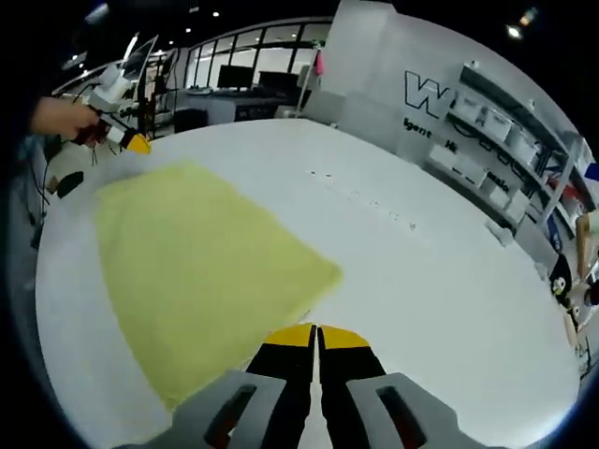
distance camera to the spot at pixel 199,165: 33.6 centimeters
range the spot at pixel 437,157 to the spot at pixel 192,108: 298.7 centimeters
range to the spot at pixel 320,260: 22.6 centimeters
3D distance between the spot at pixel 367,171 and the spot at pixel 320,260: 37.0 centimeters
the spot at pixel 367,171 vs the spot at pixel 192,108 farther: The spot at pixel 192,108
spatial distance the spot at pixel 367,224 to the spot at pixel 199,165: 33.8 centimeters
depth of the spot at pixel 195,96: 181.5 centimeters
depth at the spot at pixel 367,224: 30.6 centimeters
